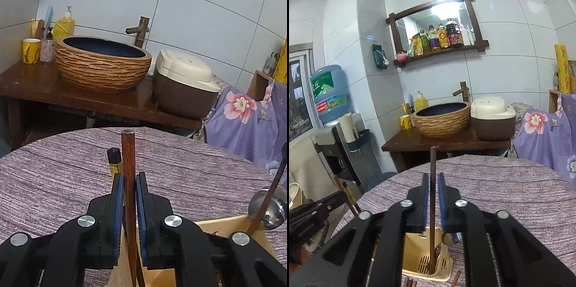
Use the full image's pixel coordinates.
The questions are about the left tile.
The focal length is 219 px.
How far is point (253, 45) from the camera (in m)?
1.071
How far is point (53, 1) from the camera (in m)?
0.922
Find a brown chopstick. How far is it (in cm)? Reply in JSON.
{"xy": [128, 155], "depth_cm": 10.9}
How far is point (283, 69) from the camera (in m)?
0.925
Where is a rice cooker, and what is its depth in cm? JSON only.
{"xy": [182, 84], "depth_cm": 66.1}
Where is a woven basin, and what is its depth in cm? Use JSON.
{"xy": [103, 66], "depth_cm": 68.0}
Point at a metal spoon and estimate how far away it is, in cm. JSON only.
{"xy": [269, 208], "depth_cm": 17.0}
